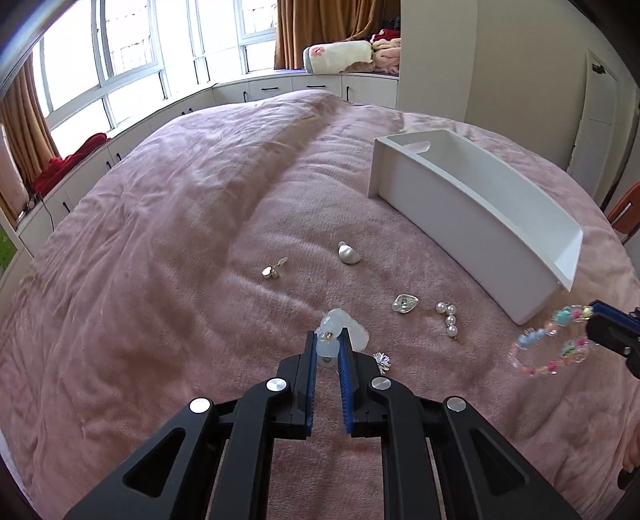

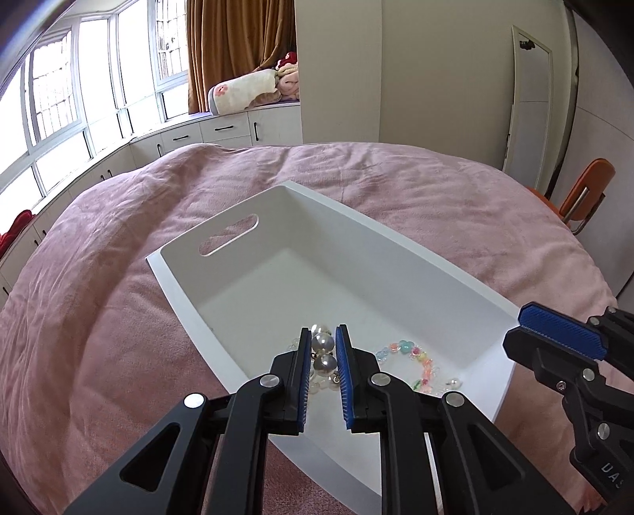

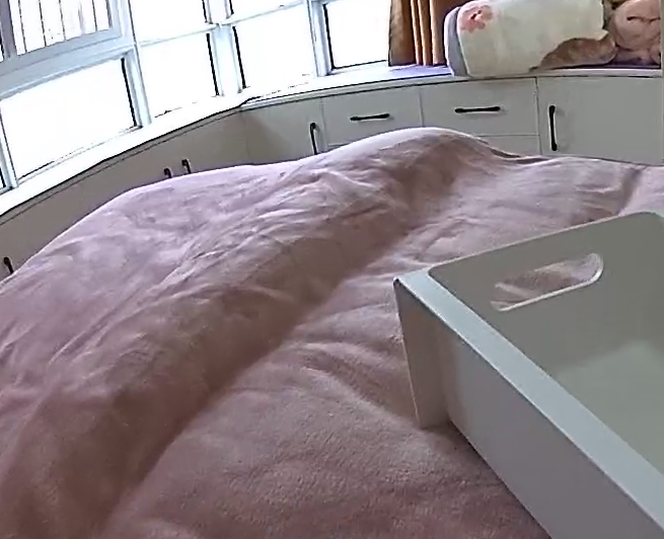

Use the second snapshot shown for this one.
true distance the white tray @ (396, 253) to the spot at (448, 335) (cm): 9.6
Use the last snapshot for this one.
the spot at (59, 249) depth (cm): 106.9
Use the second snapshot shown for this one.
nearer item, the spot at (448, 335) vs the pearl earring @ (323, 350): pearl earring @ (323, 350)
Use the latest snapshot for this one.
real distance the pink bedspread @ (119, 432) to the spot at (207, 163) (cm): 182.9
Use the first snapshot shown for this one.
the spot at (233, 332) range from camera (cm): 22.1
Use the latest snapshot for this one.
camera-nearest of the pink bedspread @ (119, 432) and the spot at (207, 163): pink bedspread @ (119, 432)
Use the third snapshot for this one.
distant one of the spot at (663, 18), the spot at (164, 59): spot at (164, 59)
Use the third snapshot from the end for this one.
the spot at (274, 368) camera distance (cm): 20.3
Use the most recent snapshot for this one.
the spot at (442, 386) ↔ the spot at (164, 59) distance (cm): 273.7
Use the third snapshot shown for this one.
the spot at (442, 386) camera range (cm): 34.8
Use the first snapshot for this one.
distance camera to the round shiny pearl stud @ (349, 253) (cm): 26.8
